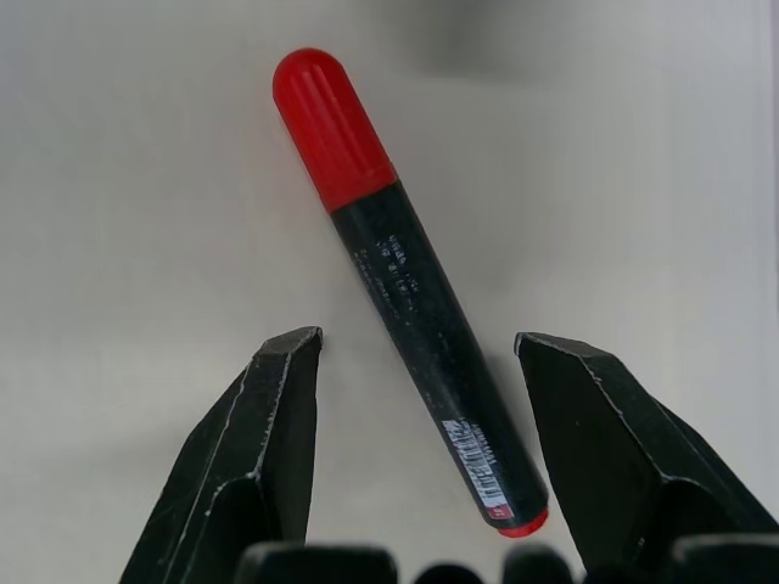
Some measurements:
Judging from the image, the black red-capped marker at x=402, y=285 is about 12.6 cm long.
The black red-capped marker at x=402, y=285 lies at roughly 10.9 cm from the camera.
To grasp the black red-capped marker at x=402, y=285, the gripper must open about 1.7 cm.
